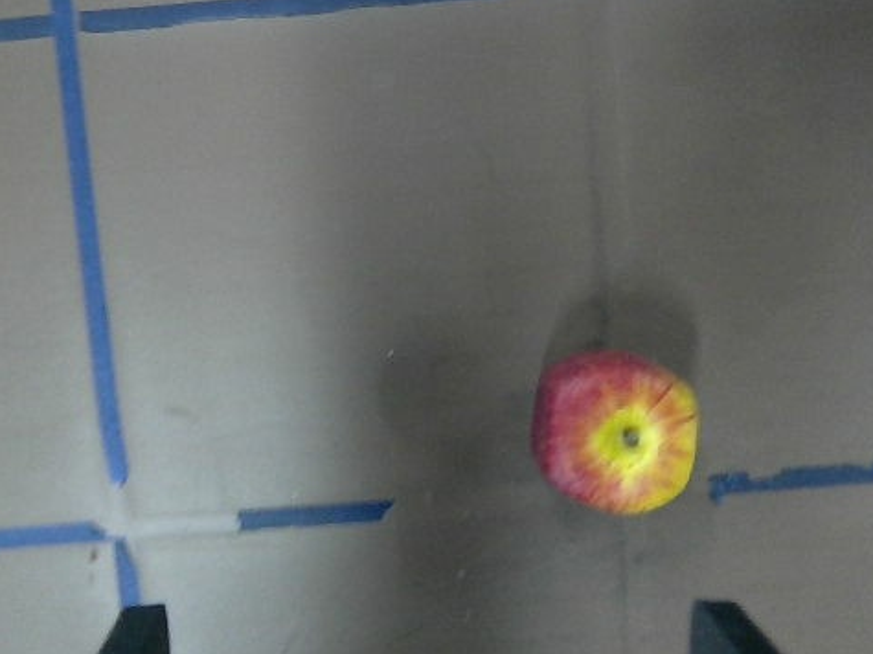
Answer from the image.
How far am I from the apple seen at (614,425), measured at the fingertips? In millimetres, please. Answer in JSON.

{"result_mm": 195}

